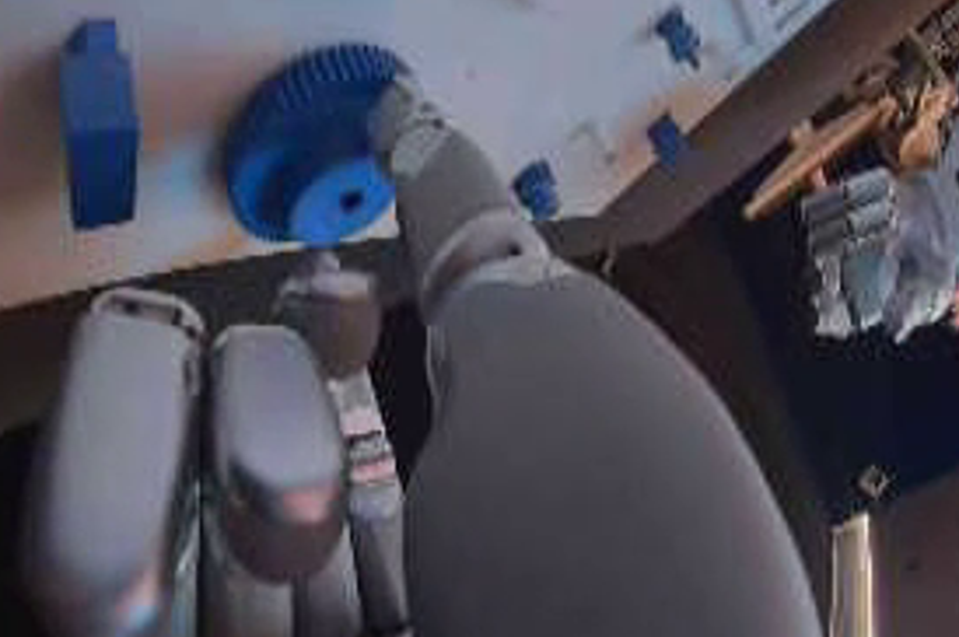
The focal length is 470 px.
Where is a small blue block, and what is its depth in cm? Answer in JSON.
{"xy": [96, 117], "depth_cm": 6.0}
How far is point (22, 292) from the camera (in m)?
0.105
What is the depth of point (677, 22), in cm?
15.6
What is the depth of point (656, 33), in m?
0.166
